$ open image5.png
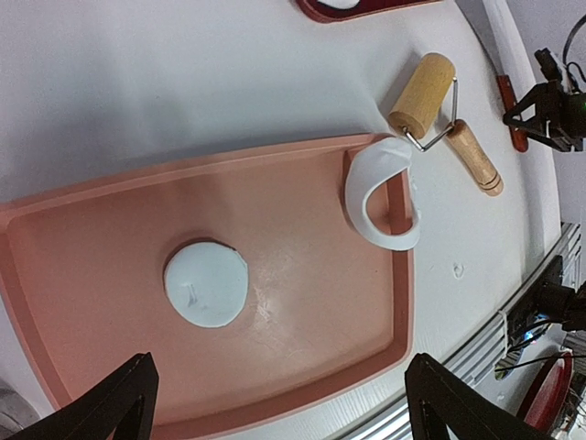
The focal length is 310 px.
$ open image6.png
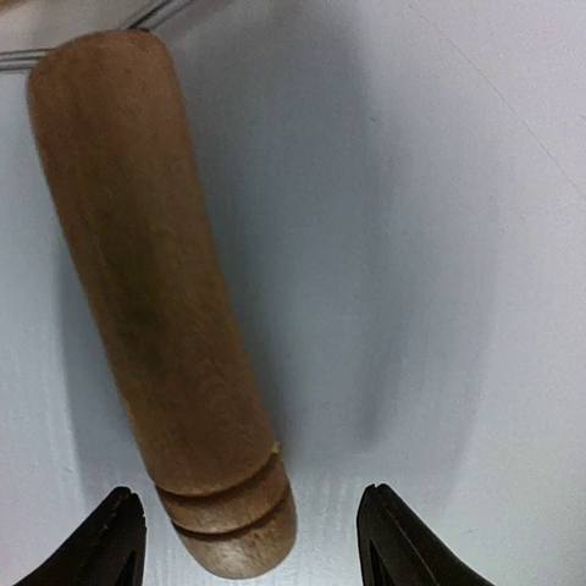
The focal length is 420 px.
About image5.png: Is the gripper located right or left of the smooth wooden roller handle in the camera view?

left

